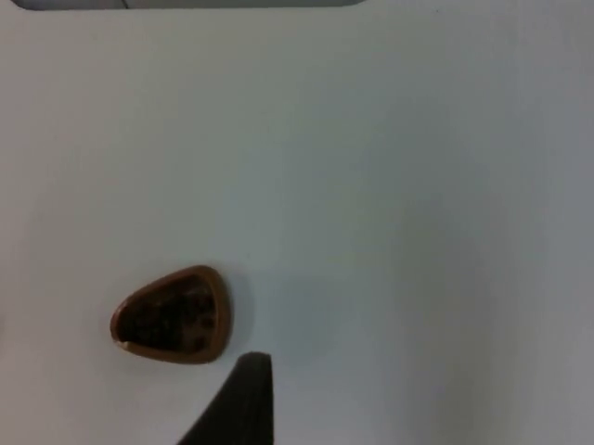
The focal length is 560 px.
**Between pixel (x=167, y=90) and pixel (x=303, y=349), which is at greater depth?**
Ranking pixel (x=167, y=90) and pixel (x=303, y=349) by depth, the farther comes out as pixel (x=167, y=90).

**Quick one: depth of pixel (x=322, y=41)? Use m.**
Relative to the camera, pixel (x=322, y=41) sits at a depth of 0.528 m.

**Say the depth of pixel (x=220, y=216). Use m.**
The distance between the lens and pixel (x=220, y=216) is 0.481 m.

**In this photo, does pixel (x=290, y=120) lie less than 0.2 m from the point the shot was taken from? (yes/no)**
No.

